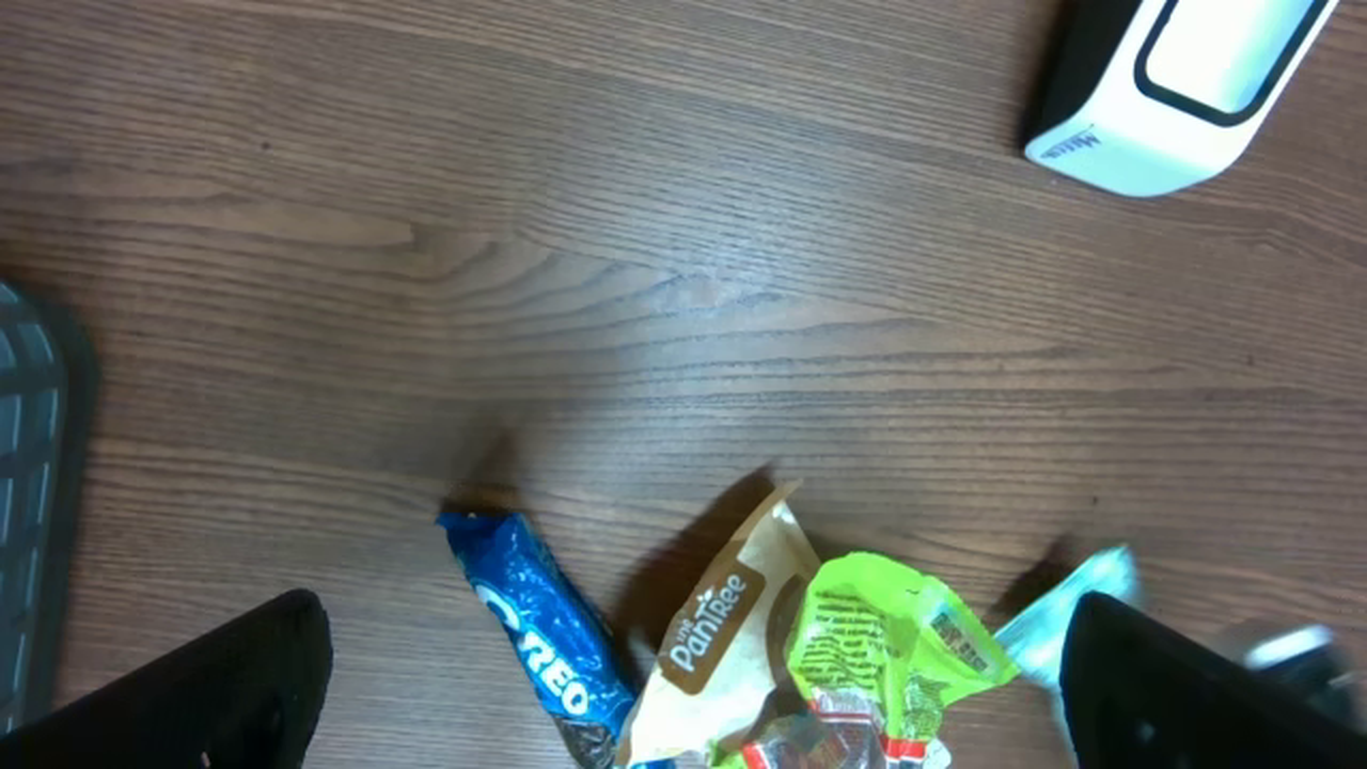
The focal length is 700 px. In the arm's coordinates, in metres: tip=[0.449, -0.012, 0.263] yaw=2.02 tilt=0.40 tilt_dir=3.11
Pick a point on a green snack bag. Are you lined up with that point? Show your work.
Green snack bag: at (893, 652)
Where the gripper would land: (583, 399)
Gap right in the picture: about 0.132 m
Gap up in the picture: about -0.105 m
Picture right, in the arm's axes = (cos(yaw), sin(yaw)) = (cos(2.02), sin(2.02)) = (-0.434, 0.901)
Picture up, in the arm's axes = (-sin(yaw), cos(yaw)) = (-0.901, -0.434)
Move = gap right * picture right + gap up * picture up = 0.132 * (-0.434, 0.901) + (-0.105) * (-0.901, -0.434) = (0.037, 0.165) m
New position = tip + move = (0.449, -0.012) + (0.037, 0.165) = (0.486, 0.153) m
Distance to move = sqrt(0.037^2 + 0.165^2) = 0.169 m
Lined up (within 0.02 m)? 0.169 >= 0.02, so no
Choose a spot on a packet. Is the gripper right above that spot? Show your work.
Packet: at (552, 626)
Where the gripper would land: (583, 399)
Gap right in the picture: about -0.018 m
Gap up in the picture: about -0.104 m
Picture right, in the arm's axes = (cos(yaw), sin(yaw)) = (cos(2.02), sin(2.02)) = (-0.434, 0.901)
Picture up, in the arm's axes = (-sin(yaw), cos(yaw)) = (-0.901, -0.434)
Move = gap right * picture right + gap up * picture up = -0.018 * (-0.434, 0.901) + (-0.104) * (-0.901, -0.434) = (0.102, 0.029) m
New position = tip + move = (0.449, -0.012) + (0.102, 0.029) = (0.551, 0.017) m
Distance to move = sqrt(0.102^2 + 0.029^2) = 0.106 m
Lined up (within 0.02 m)? 0.106 >= 0.02, so no
